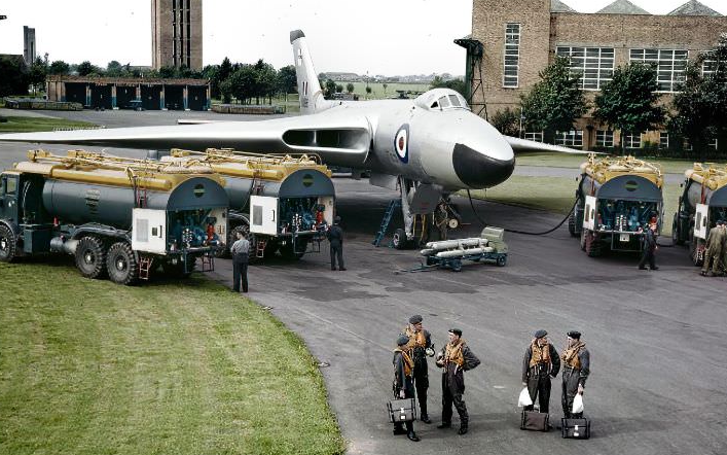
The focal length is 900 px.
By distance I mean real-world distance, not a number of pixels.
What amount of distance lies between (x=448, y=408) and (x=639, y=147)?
6772 cm

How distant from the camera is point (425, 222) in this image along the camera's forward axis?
2969cm

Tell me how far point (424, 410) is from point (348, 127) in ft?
65.4

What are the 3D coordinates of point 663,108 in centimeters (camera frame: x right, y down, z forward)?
(2442, -966, 7251)

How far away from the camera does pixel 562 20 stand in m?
75.5

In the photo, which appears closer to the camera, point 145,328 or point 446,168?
point 145,328

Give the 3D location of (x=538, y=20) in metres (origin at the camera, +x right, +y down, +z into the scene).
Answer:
(14.62, -17.33, 74.67)

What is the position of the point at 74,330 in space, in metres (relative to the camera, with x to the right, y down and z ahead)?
(-5.65, 2.02, 17.71)

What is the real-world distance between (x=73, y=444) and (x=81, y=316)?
711 centimetres

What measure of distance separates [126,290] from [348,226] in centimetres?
1390

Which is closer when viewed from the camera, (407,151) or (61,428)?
(61,428)

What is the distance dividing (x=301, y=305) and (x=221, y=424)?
7930 millimetres

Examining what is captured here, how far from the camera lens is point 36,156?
24.8 metres

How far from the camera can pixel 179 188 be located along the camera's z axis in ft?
71.3

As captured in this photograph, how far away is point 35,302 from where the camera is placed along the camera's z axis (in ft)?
65.6

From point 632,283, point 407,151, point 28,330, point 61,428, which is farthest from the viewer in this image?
point 407,151

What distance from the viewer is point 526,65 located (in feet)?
249

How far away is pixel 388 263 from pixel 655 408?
13.3m

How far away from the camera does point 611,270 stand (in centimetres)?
2662

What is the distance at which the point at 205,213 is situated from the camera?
22.7m

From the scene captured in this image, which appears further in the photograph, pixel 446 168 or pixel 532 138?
pixel 532 138

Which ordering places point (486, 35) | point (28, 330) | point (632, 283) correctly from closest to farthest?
point (28, 330)
point (632, 283)
point (486, 35)

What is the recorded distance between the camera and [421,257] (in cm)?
2783
